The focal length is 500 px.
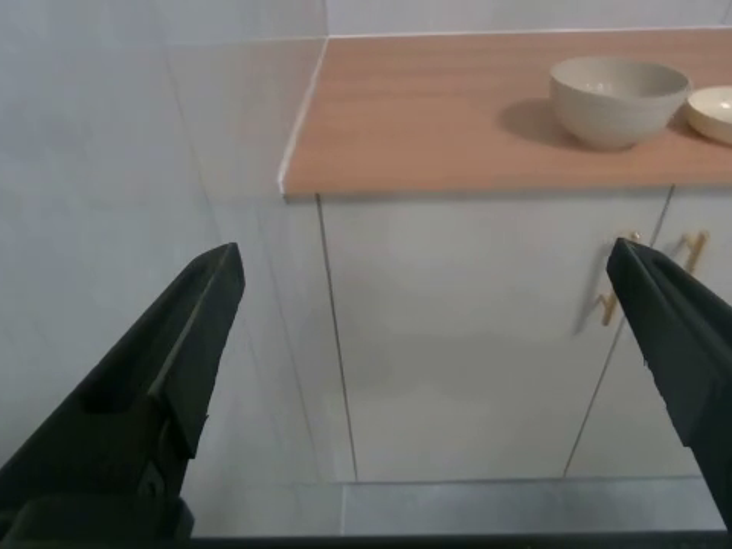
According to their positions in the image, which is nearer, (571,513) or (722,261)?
(722,261)

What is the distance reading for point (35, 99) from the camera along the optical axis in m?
0.16

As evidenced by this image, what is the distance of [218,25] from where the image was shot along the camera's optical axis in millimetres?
314

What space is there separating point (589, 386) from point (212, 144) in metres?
0.64

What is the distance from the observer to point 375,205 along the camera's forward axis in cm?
50.6

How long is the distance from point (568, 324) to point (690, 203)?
200 millimetres

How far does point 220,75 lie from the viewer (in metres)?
0.31

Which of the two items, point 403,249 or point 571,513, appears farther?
point 571,513

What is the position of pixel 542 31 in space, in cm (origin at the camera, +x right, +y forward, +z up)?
(32.7, 90.8, 45.2)

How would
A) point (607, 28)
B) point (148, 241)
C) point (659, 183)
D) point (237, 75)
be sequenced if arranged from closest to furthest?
point (148, 241) → point (237, 75) → point (659, 183) → point (607, 28)

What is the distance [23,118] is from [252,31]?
10.67 inches

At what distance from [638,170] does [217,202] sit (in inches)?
15.97

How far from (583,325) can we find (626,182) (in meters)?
0.22

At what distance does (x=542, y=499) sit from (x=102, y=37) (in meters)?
1.07

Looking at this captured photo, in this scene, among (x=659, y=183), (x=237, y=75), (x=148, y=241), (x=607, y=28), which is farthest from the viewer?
(x=607, y=28)

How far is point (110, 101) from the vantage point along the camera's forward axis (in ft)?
0.65

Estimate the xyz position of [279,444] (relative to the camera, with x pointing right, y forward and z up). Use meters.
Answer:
(-0.080, 0.468, -0.159)

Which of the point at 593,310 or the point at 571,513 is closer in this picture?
the point at 593,310

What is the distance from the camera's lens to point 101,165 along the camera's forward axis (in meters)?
0.19

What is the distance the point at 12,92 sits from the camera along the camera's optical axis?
15.0 centimetres

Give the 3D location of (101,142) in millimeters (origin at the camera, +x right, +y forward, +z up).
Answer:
(-98, 190, 49)

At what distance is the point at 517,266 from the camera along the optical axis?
0.56 meters

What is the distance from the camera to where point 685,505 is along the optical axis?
96.6 cm
